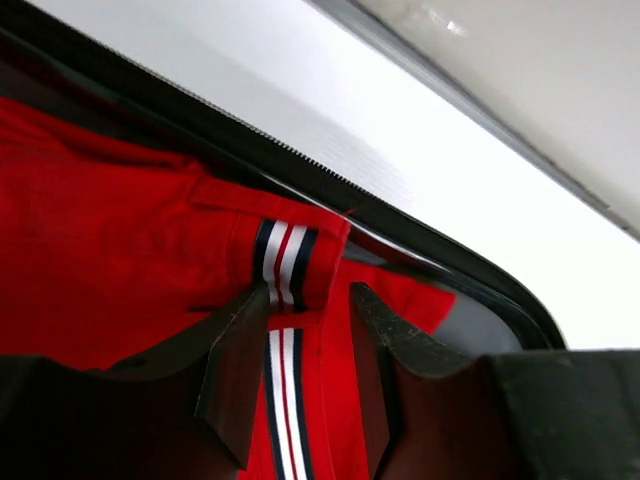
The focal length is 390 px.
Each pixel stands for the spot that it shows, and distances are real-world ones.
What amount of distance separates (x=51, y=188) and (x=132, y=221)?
28mm

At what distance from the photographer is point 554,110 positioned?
0.301 meters

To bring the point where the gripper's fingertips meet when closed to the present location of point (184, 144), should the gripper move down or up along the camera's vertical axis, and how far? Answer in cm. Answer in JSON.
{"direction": "up", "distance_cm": 5.1}

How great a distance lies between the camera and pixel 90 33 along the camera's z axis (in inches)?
8.56

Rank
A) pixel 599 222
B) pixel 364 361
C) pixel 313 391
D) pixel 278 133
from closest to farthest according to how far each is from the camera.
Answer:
pixel 364 361 → pixel 313 391 → pixel 278 133 → pixel 599 222

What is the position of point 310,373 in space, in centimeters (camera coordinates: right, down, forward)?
(-0.5, 5.2, 15.9)

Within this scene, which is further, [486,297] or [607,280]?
[607,280]

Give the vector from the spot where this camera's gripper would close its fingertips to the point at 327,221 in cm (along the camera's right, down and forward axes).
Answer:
(0.8, -2.5, -0.6)

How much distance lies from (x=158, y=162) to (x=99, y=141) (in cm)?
2.0

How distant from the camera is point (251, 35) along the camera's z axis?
25.4 centimetres

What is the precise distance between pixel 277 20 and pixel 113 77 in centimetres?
17.5

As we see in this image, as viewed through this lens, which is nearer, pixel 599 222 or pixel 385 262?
pixel 385 262

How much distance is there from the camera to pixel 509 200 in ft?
1.095

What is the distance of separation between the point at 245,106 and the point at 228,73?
23 millimetres

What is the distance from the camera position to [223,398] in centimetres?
8.4

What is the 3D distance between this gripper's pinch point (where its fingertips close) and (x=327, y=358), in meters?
0.036

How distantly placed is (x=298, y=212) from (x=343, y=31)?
200mm

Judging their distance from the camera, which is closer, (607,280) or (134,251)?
(134,251)

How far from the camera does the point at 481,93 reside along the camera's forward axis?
1.036 ft

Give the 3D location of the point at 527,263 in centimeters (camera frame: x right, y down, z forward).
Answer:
(17.8, 1.6, 33.8)

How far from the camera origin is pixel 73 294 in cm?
13.3

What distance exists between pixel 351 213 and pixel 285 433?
9.3 centimetres

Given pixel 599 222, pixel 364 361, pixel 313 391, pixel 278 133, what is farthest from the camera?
pixel 599 222

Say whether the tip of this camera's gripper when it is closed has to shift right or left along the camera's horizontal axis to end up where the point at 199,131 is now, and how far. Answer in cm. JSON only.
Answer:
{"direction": "left", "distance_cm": 3.5}

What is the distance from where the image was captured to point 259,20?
256 millimetres

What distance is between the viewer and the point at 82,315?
0.444ft

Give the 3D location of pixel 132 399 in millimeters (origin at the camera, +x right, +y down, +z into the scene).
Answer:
(-23, 19, 47)
